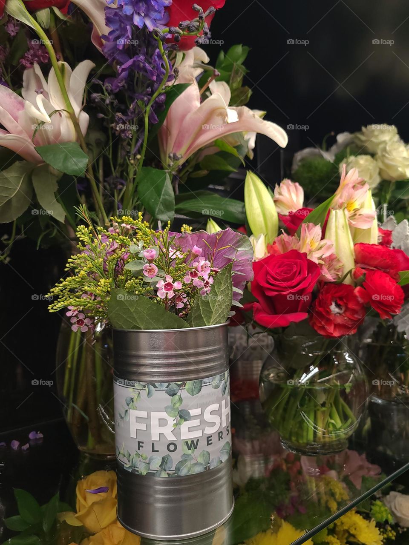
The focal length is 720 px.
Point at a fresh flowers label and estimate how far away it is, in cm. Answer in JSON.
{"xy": [173, 425], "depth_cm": 62.8}
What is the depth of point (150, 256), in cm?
62.6
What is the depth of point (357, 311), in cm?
74.2
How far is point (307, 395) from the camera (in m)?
0.777
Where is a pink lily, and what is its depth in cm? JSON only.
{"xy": [208, 122], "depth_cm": 78.8}
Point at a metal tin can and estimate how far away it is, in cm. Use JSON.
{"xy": [172, 430], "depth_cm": 62.9}
